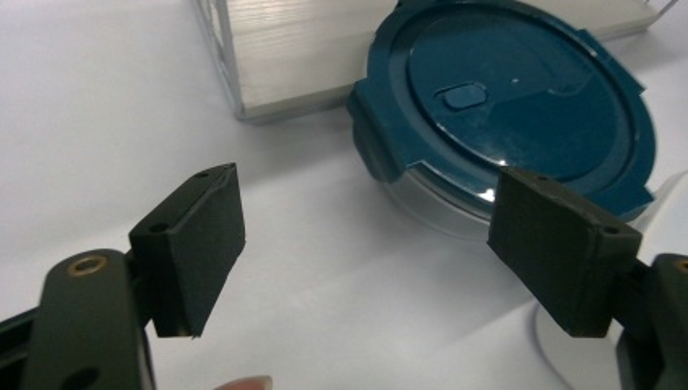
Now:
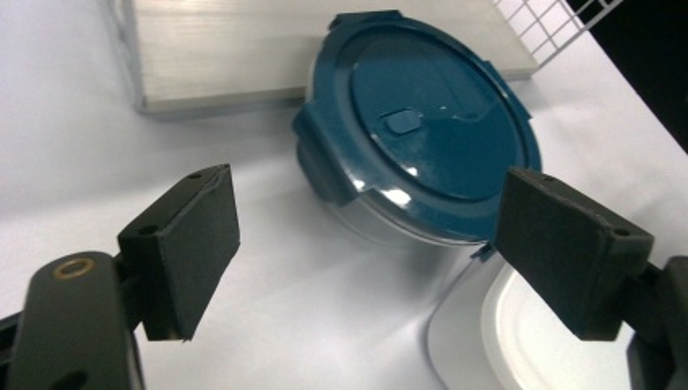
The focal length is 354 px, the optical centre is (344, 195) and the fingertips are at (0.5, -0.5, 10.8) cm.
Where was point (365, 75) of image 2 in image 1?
[423, 53]
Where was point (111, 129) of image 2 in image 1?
[215, 138]
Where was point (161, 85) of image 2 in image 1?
[255, 92]
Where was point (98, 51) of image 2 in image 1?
[204, 73]
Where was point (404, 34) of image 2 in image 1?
[472, 10]
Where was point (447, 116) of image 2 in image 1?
[520, 89]
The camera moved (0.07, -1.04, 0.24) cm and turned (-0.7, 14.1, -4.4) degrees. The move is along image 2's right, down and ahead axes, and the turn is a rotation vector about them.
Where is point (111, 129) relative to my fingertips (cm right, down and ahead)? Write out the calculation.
Match in image 1: (215, 138)
Lens distortion: small
With the camera's turn undone = (215, 138) rotated by (0.7, -14.1, 4.4) degrees = (110, 111)
Parallax in y = 111 - 129 = -18 px
Pixels from centre = 111 - 195 = -84 px
Depth = (focal length * move down - pixels from centre * move ahead) / parallax = (354 * (-1.04) - (-84) * 0.24) / (-18) = (-368.16 - (-20.16)) / (-18) = -348 / (-18) = 19.3 cm
Right of the camera ≈ -12.9 cm
Down from the camera ≈ -3.6 cm
From the fingertips = (right, down, depth) - fingertips = (-12.9, -3.6, 19.3) - (0.5, -0.5, 10.8) = (-13.4, -3.1, 8.5) cm
Between the fingers? no
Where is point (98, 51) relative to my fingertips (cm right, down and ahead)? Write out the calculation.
Match in image 1: (204, 73)
Lens distortion: small
With the camera's turn undone = (204, 73) rotated by (0.7, -14.1, 4.4) degrees = (101, 35)
Parallax in y = 35 - 51 = -16 px
Pixels from centre = 35 - 195 = -160 px
Depth = (focal length * move down - pixels from centre * move ahead) / parallax = (354 * (-1.04) - (-160) * 0.24) / (-16) = (-368.16 - (-38.4)) / (-16) = -329.76 / (-16) = 20.6 cm
Right of the camera ≈ -14.5 cm
Down from the camera ≈ -8.5 cm
From the fingertips = (right, down, depth) - fingertips = (-14.5, -8.5, 20.6) - (0.5, -0.5, 10.8) = (-15.0, -8.0, 9.8) cm
Between the fingers? no
